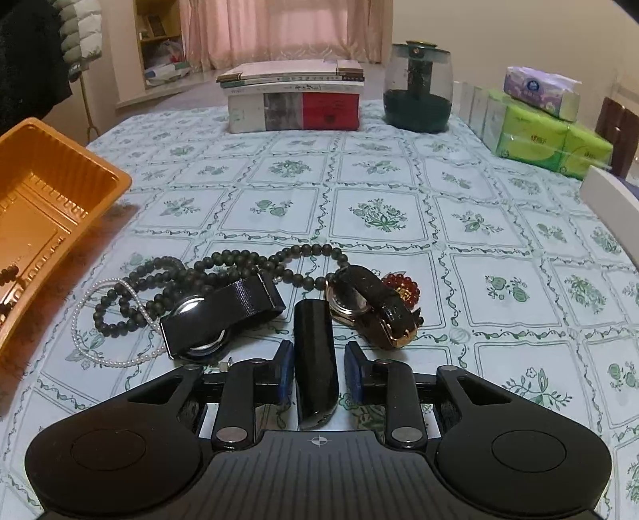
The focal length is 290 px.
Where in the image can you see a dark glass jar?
(417,95)

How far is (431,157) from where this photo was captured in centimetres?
34.6

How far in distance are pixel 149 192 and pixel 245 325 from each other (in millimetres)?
255

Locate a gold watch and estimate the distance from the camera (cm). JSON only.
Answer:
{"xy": [375, 308], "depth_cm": 15.3}

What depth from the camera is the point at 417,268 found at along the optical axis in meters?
0.213

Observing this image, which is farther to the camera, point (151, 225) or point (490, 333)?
point (151, 225)

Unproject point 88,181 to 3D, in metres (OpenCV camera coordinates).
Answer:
(-0.261, -0.107, 0.249)

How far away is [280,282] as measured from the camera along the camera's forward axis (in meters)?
0.209

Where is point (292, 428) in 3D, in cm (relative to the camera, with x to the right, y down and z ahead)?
(-1.2, 7.0, 12.4)

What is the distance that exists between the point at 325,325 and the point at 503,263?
16.8 cm

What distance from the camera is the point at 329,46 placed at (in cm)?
153.5

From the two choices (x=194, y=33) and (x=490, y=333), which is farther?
(x=194, y=33)

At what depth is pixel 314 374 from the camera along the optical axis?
0.395ft

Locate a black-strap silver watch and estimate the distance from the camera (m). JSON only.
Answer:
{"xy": [215, 315], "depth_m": 0.159}

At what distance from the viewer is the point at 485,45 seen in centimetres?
83.6

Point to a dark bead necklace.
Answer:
(191, 275)

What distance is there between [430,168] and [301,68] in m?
0.272

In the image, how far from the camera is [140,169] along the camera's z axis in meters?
0.367

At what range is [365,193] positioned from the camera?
0.936ft

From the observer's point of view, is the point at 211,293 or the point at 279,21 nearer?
the point at 211,293

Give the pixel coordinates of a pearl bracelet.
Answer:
(75,335)

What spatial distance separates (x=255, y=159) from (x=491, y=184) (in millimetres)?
296
